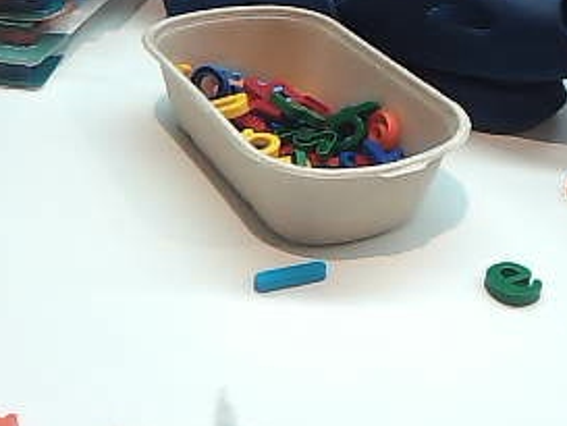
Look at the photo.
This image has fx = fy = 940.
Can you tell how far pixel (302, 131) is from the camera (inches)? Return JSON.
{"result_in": 19.0}
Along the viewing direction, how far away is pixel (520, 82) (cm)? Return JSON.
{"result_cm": 51.0}
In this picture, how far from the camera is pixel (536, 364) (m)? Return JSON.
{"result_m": 0.368}
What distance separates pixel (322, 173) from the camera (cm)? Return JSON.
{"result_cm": 38.4}
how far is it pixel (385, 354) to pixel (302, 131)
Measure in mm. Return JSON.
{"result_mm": 151}
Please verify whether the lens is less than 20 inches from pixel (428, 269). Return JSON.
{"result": true}
